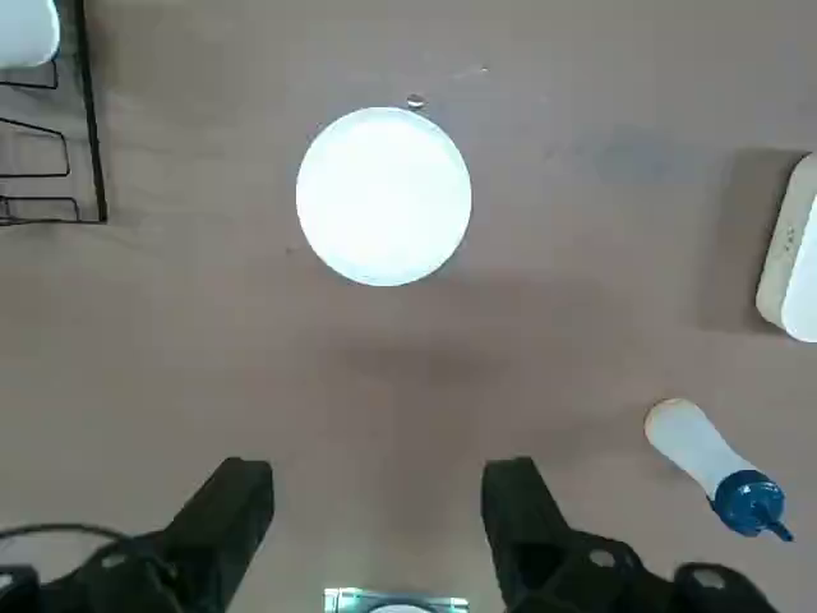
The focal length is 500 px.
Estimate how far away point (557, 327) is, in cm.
56.9
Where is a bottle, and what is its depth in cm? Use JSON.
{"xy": [747, 501], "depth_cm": 44.2}
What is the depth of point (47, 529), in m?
0.65
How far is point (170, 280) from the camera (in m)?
0.56
